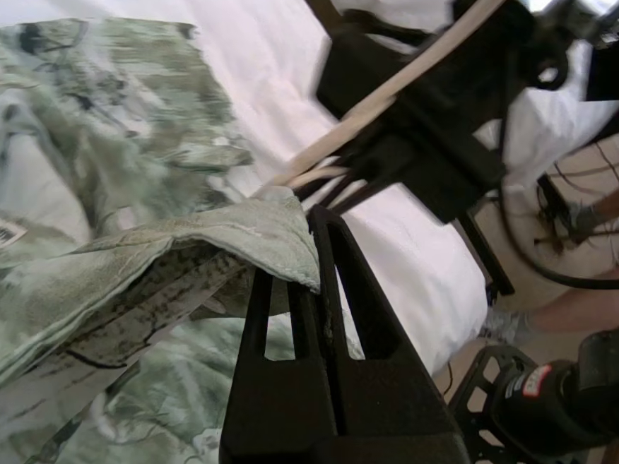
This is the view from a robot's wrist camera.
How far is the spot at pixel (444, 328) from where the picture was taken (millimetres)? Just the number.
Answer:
542
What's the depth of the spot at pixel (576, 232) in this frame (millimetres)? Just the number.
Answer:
1711
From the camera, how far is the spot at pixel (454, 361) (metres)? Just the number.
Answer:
0.578
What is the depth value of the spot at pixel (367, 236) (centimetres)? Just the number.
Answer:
50.3
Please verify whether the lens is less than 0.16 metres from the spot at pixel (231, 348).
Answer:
No
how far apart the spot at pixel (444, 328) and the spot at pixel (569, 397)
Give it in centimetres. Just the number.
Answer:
13.8
